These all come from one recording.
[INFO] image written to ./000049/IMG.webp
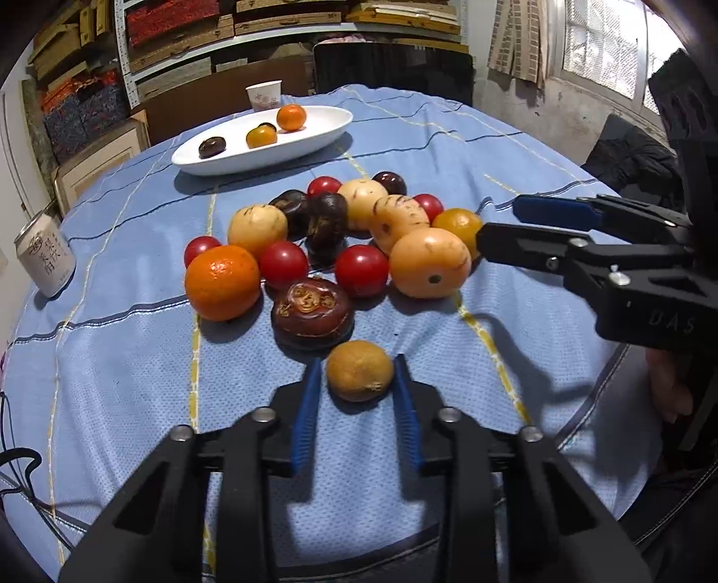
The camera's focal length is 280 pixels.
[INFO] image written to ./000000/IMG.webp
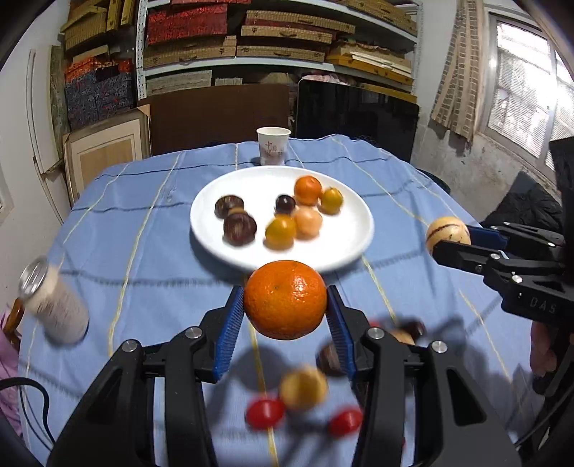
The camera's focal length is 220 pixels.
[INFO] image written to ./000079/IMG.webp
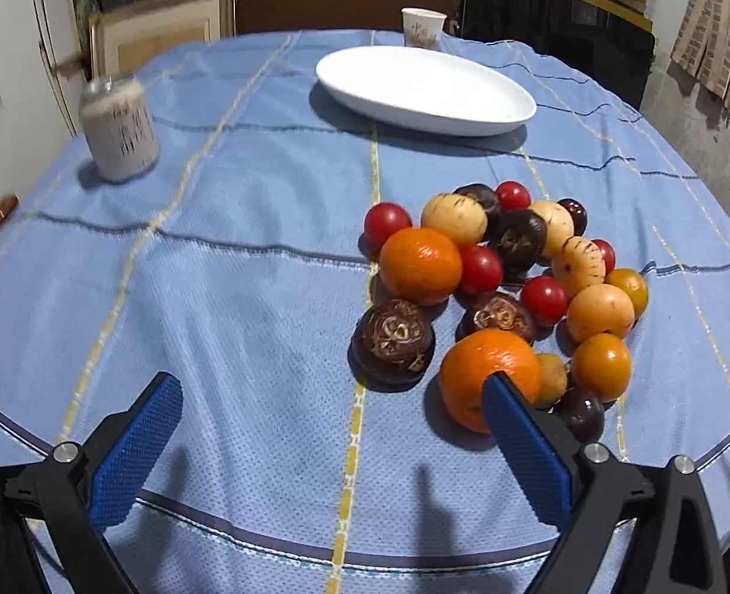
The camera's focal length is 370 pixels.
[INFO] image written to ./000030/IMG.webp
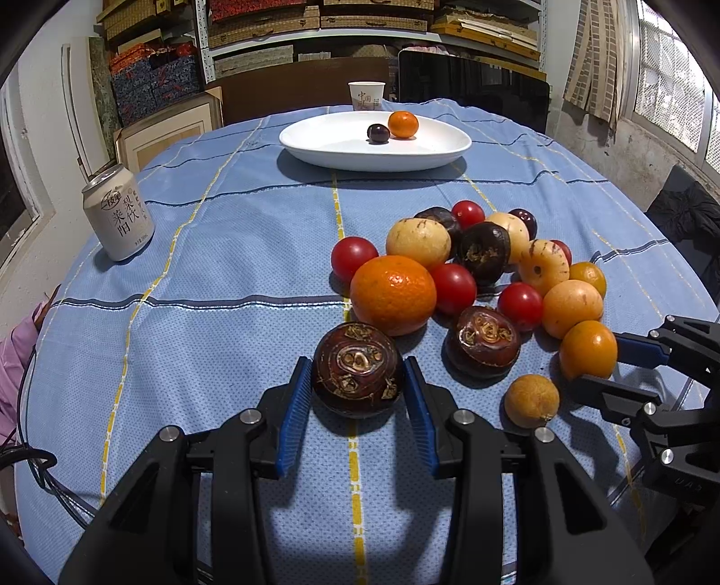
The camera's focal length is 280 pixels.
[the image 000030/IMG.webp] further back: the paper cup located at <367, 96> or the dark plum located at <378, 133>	the paper cup
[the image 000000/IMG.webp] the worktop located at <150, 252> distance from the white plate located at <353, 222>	29.5 centimeters
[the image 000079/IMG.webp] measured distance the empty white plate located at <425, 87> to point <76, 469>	47.8 centimeters
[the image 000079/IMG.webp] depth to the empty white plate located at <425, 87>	40.0 centimeters
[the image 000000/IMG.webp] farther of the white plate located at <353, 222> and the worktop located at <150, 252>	the white plate
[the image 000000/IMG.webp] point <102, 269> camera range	22.5 centimeters
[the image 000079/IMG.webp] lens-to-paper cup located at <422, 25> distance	44.7 centimeters
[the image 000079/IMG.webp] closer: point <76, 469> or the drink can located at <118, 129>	point <76, 469>
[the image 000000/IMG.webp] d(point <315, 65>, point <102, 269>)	144.0 centimeters
